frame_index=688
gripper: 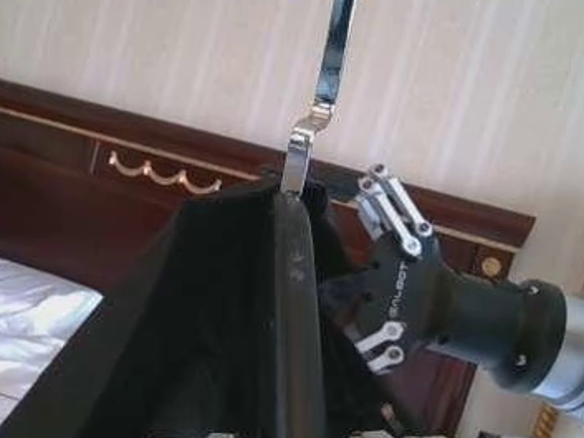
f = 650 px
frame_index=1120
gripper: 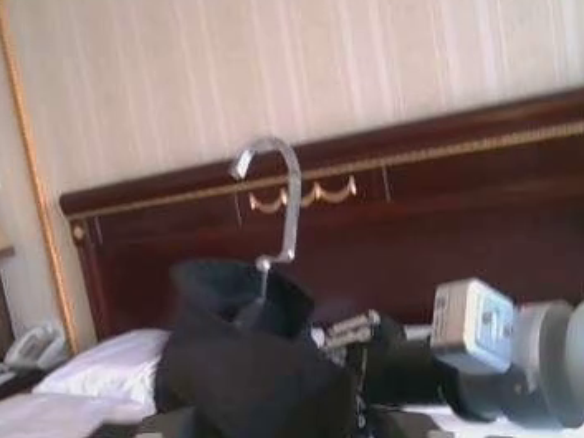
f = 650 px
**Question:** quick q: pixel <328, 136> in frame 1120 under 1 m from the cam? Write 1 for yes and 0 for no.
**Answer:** 0

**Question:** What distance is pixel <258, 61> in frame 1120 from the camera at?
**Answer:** It's 1.96 m away.

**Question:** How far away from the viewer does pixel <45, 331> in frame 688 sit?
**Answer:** The camera is 1.51 m from pixel <45, 331> in frame 688.

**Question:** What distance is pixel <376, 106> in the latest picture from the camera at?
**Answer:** 1.80 m or so.

